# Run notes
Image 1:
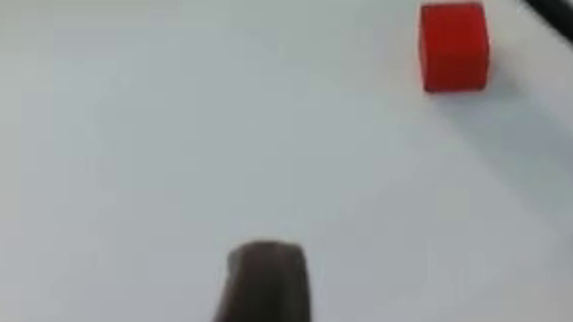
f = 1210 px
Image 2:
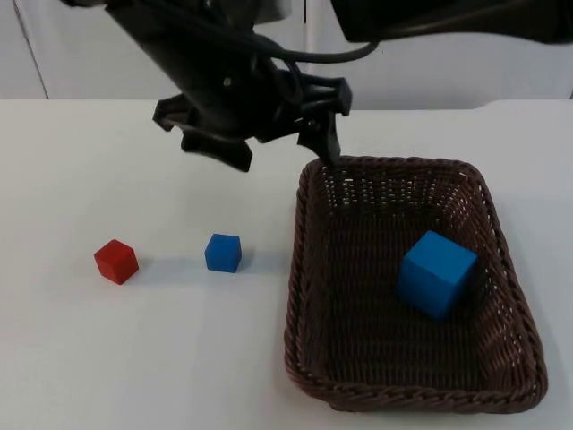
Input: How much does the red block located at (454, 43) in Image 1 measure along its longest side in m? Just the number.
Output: 0.04
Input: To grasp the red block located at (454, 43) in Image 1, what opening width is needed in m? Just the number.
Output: 0.03
